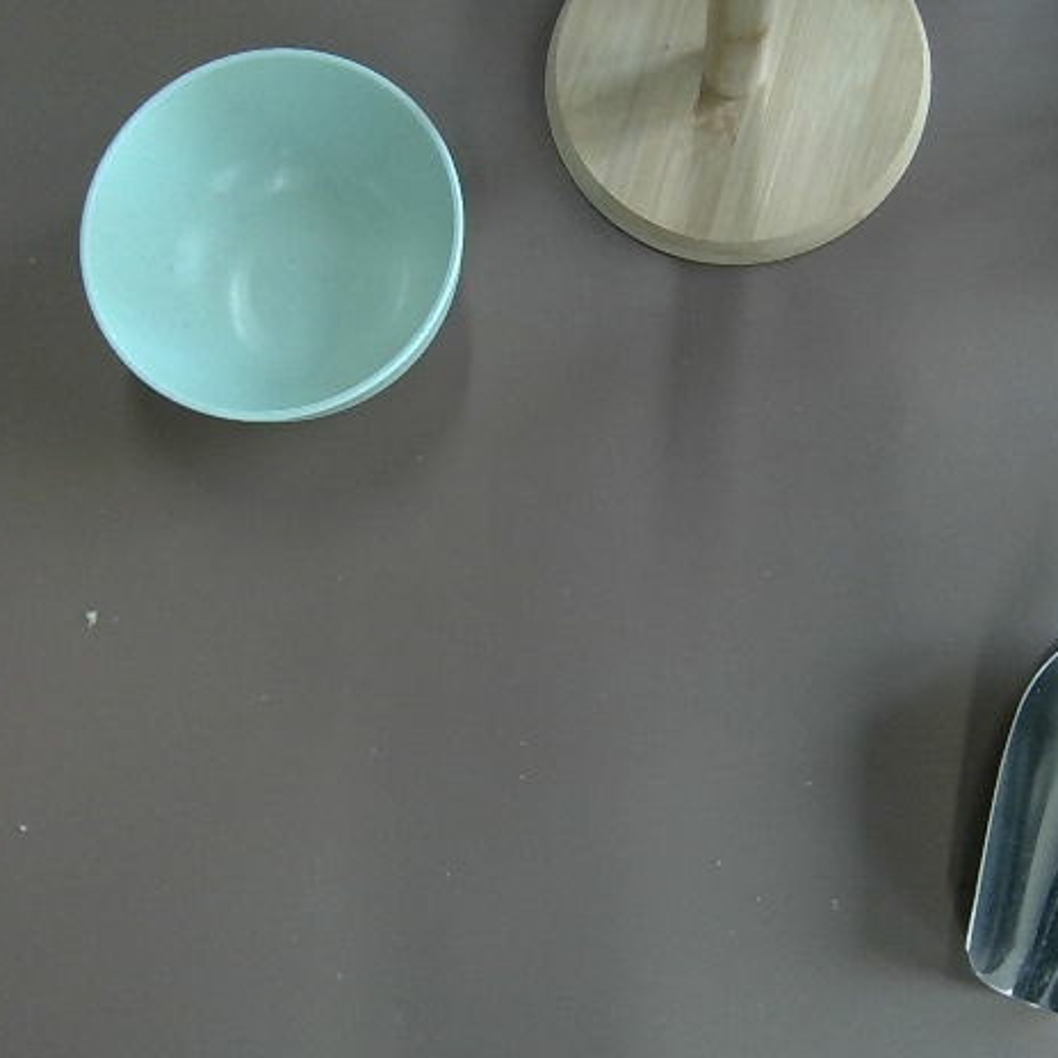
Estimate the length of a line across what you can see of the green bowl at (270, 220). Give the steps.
Actual span ≈ 13.3 cm
Edge pixels: (80, 235), (461, 235)
Apparent span = 461 - 80 = 381 px
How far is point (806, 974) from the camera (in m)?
0.374
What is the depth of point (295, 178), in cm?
40.6
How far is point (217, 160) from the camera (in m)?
0.393
